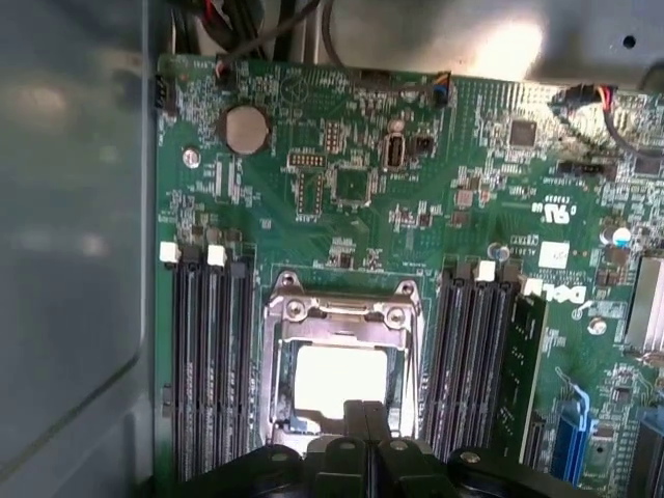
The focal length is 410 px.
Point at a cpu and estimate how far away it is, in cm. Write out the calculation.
Pixel: (334, 376)
Endpoints: (295, 380), (385, 386)
Size in pixels = sqrt((385 - 295)**2 + (386 - 380)**2) = 90 px
Physical size ~ 4.3 cm
Depth = focal length * physical size / size in pixels = 410 * 4.3 / 90 = 19.6 cm
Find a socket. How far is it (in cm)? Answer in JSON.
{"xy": [292, 310], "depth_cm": 19.0}
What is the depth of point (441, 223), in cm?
18.9
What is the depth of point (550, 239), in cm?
19.0
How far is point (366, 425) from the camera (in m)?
0.122
